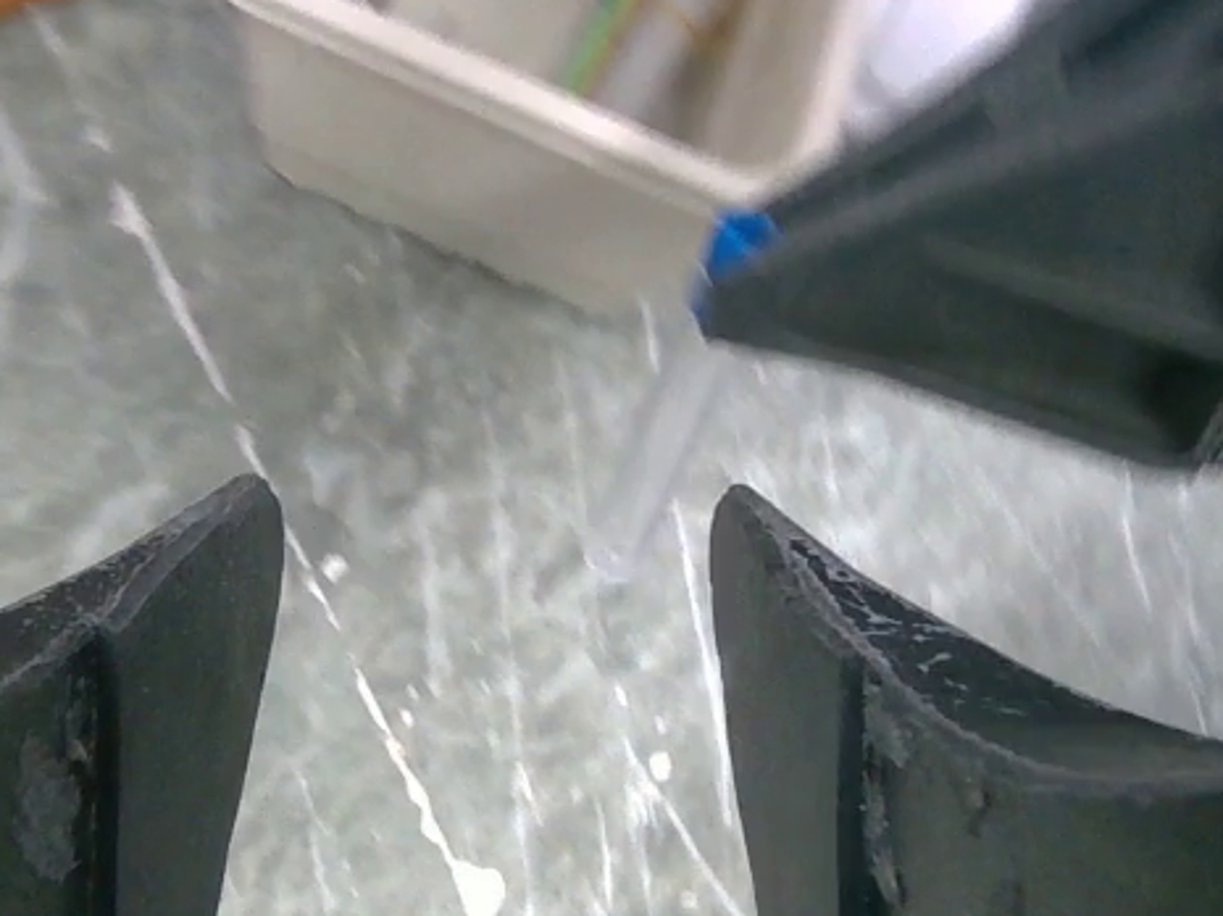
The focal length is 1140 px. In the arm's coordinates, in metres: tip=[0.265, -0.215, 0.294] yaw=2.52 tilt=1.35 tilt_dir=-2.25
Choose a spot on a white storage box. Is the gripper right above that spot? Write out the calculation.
White storage box: pixel (416, 117)
Going straight down, the gripper lands at: (314, 761)
Error right in the image ≈ 0.005 m
Error up in the image ≈ 0.188 m
Image right, in the arm's axes = (cos(yaw), sin(yaw)) = (cos(2.52), sin(2.52)) = (-0.813, 0.582)
Image up, in the arm's axes = (-sin(yaw), cos(yaw)) = (-0.582, -0.813)
Move = error right * image right + error up * image up = 0.005 * (-0.813, 0.582) + 0.188 * (-0.582, -0.813) = (-0.113, -0.150) m
Target = tip + move = (0.265, -0.215) + (-0.113, -0.150) = (0.152, -0.365) m
Distance to move = sqrt((-0.113)^2 + (-0.150)^2) = 0.188 m
Lined up (within 0.02 m)? 0.188 >= 0.02, so no
